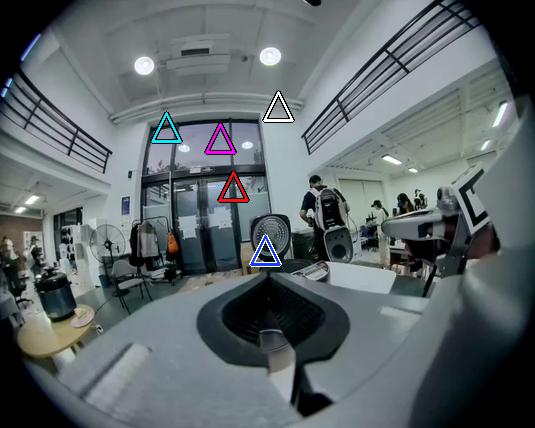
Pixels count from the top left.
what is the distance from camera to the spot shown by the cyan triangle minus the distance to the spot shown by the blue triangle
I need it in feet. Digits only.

6.9

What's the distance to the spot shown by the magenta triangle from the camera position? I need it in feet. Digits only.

10.5

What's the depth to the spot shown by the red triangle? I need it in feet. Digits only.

10.4

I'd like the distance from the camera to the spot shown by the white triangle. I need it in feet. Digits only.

10.9

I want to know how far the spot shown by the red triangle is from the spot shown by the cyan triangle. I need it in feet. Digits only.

9.5

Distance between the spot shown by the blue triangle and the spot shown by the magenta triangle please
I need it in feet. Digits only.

12.0

